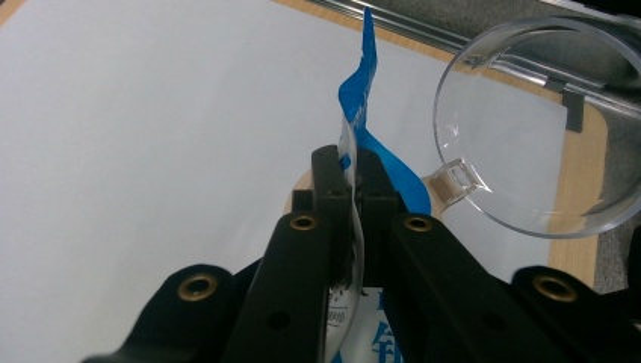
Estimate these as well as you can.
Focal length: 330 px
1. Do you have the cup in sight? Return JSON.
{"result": true}
